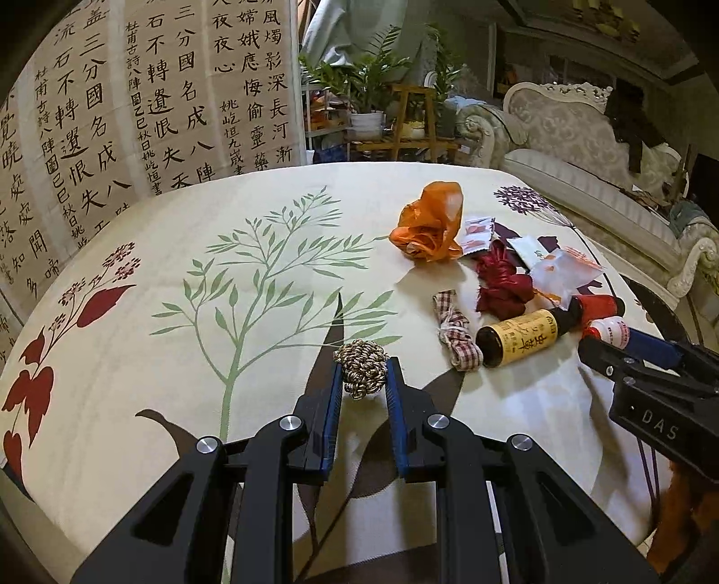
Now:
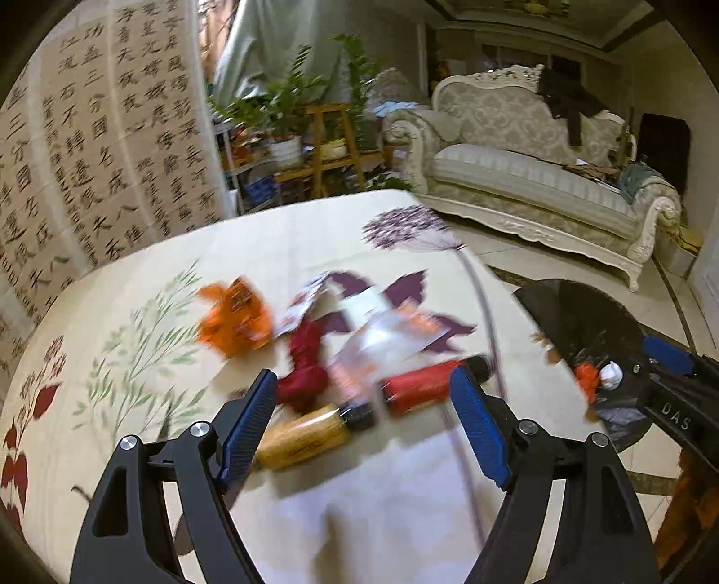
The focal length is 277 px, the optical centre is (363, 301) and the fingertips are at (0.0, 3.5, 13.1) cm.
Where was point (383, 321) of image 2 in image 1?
[566, 254]
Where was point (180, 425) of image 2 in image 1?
[362, 326]
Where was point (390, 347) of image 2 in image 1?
[572, 274]
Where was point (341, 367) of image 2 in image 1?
[539, 284]
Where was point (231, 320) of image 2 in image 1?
[438, 225]
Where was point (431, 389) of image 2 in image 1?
[602, 312]
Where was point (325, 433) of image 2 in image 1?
[548, 328]
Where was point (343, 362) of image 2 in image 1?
[536, 281]
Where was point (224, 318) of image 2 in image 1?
[433, 221]
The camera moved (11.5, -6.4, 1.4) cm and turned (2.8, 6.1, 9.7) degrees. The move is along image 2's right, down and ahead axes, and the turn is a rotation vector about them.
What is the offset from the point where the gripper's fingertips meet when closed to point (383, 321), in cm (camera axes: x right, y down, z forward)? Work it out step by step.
In image 1: (566, 254)
Lens distortion: too large to triangulate
Estimated depth ≈ 16.7 cm
Right of the camera = (x - centre x) * depth / focal length = (383 - 363) * 16.7 / 277 = 1.2 cm
Down from the camera = (y - centre y) * depth / focal length = (321 - 301) * 16.7 / 277 = 1.2 cm
Offset = (right, down, depth) - fingertips = (1.2, 1.2, 16.7) - (0.0, 3.5, 13.1) = (1.2, -2.3, 3.6) cm
Between the fingers? no
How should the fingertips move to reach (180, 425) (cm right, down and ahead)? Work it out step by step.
In image 1: (362, 326)
Lens distortion: too large to triangulate
Estimated depth ≈ 15.0 cm
Right of the camera ≈ -12.9 cm
Down from the camera ≈ 8.8 cm
Offset = (right, down, depth) - fingertips = (-12.9, 8.8, 15.0) - (0.0, 3.5, 13.1) = (-12.9, 5.3, 1.9) cm
Between the fingers? no
